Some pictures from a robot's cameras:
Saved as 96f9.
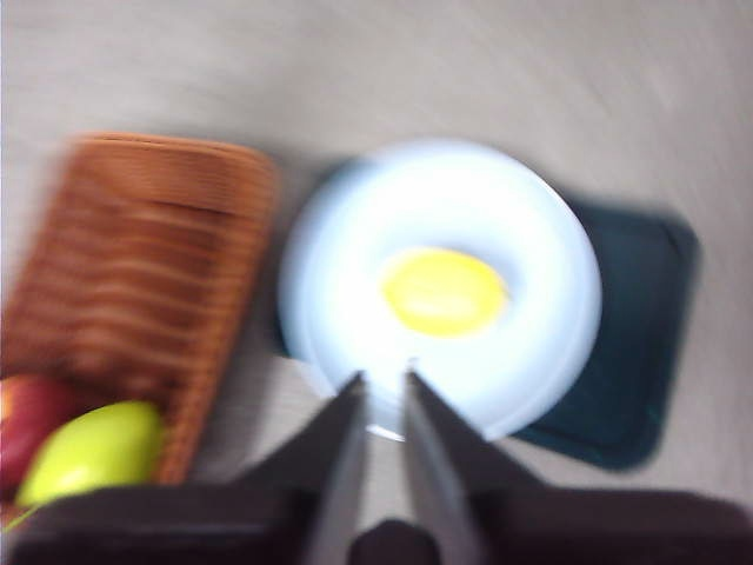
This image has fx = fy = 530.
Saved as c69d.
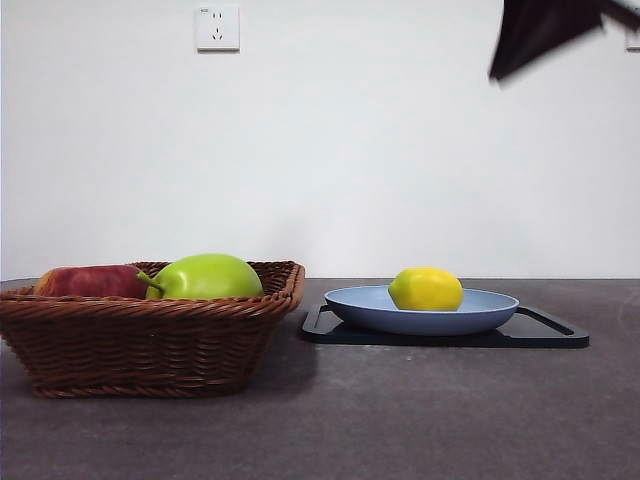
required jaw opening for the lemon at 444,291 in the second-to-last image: 5 cm
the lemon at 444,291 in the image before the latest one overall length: 8 cm
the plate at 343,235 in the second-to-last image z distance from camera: 38 cm
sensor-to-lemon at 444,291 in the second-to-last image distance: 31 cm
